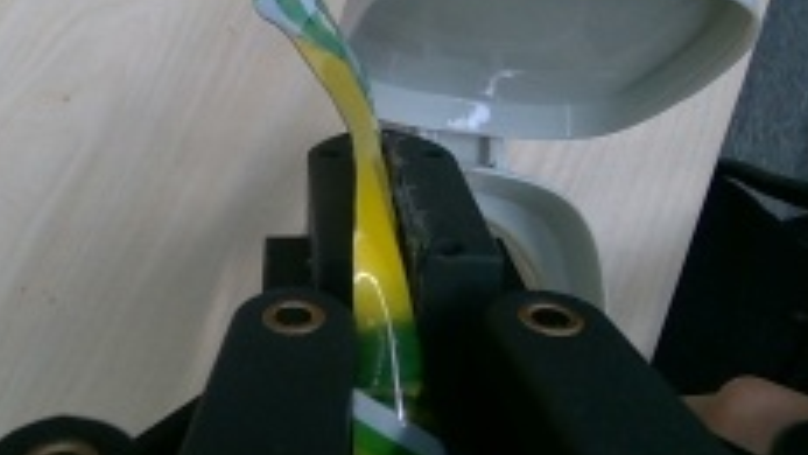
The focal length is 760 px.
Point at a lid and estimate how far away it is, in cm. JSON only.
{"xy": [547, 15], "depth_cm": 15.0}
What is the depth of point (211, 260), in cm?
27.9
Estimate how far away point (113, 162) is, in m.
0.28
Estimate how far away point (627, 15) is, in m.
0.15
